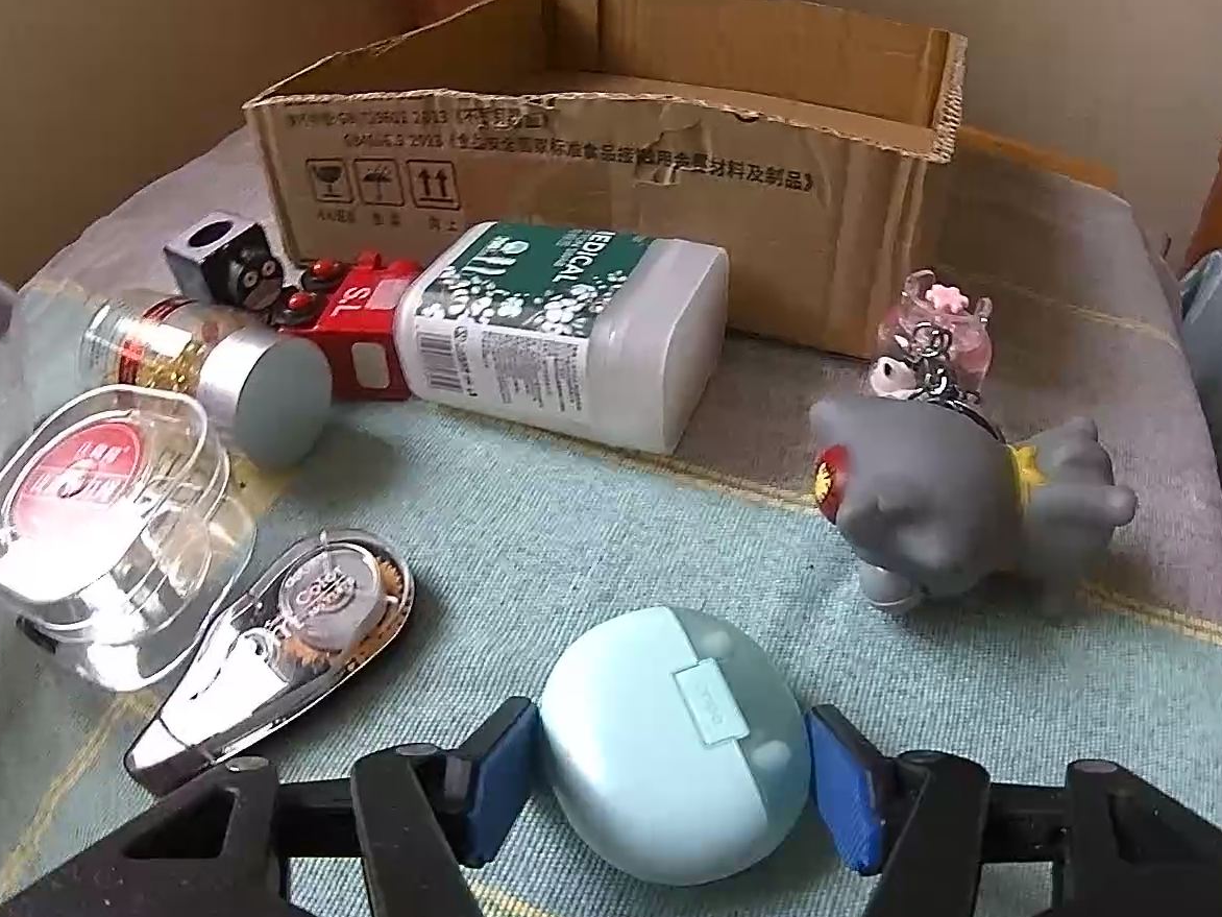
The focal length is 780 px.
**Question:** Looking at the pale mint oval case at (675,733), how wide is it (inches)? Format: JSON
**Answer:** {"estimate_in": 1.8}

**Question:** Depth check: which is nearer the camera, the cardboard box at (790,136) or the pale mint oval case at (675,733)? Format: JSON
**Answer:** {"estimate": "pale mint oval case"}

